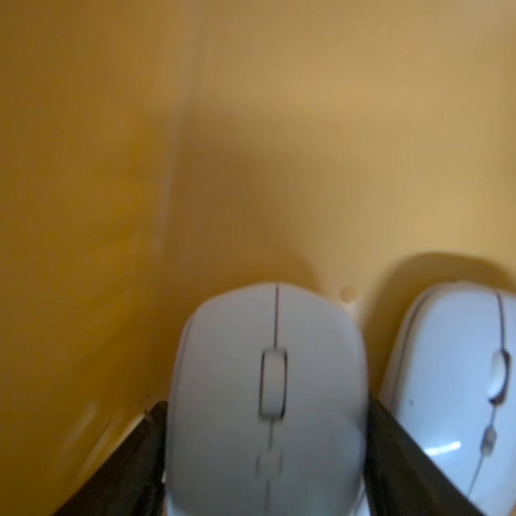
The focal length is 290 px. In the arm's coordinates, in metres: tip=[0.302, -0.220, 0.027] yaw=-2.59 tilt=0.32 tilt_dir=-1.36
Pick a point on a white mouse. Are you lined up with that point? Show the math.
White mouse: pixel (269, 403)
Where the gripper would land: (271, 416)
Offset right in the picture ≈ -0.003 m
Offset up in the picture ≈ 0.017 m
Picture right, in the arm's axes = (cos(yaw), sin(yaw)) = (cos(-2.59), sin(-2.59)) = (-0.852, -0.524)
Picture up, in the arm's axes = (-sin(yaw), cos(yaw)) = (0.524, -0.852)
Move = offset right · picture right + offset up · picture up = -0.003 · (-0.852, -0.524) + 0.017 · (0.524, -0.852) = (0.011, -0.013) m
Goal = tip + move = (0.302, -0.220) + (0.011, -0.013) = (0.313, -0.233) m
Distance to move = √(0.011² + (-0.013)²) = 0.017 m
Lined up (within 0.02 m)? 0.017 < 0.02, so yes
